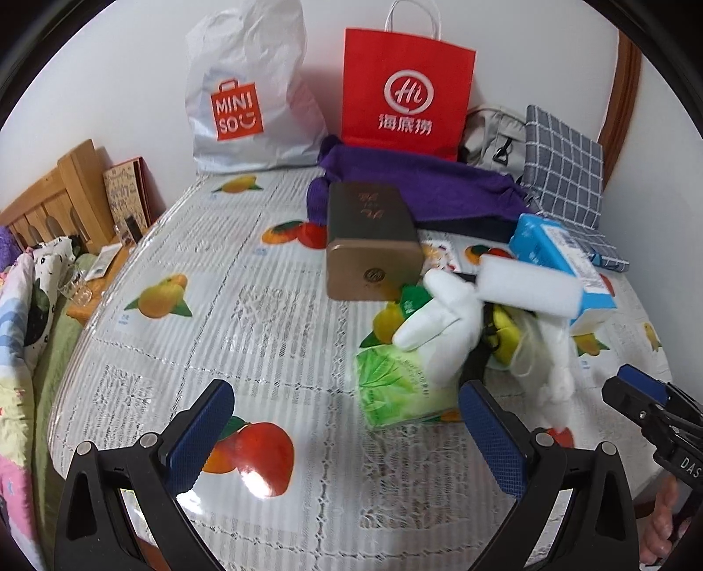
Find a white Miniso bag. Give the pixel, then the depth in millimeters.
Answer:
(246,97), 292 millimeters

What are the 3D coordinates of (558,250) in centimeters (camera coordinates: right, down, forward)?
(24.8, -6.4, 24.1)

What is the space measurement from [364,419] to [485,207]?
1.250 feet

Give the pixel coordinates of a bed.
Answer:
[26, 307]

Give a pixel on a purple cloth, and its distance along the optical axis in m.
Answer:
(417, 185), 0.411 m

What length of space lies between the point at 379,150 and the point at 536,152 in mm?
297

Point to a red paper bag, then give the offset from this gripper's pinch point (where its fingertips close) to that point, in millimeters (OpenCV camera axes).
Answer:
(407, 90), offset (104, -402, 217)

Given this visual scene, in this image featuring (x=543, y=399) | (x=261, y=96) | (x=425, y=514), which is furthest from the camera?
(x=261, y=96)

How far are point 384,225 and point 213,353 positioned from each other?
0.18 meters

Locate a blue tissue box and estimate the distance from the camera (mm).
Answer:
[558, 249], 242 mm

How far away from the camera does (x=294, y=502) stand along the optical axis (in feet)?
0.46

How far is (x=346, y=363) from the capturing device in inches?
8.17

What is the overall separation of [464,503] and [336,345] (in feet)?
0.53

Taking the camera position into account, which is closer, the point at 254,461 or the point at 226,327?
the point at 254,461

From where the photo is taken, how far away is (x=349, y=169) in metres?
0.42

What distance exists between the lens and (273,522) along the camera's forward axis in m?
0.13

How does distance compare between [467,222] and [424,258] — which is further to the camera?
[467,222]

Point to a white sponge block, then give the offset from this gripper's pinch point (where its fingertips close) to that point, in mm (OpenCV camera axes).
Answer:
[530, 283], offset (126, -49, 24)

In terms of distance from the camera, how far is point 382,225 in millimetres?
222

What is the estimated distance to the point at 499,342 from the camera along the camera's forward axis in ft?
0.60

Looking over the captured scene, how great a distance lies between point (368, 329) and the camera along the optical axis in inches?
9.06

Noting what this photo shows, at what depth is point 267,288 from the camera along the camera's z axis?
0.25 meters

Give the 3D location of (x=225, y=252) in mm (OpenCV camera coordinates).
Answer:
(-139, -60, 283)
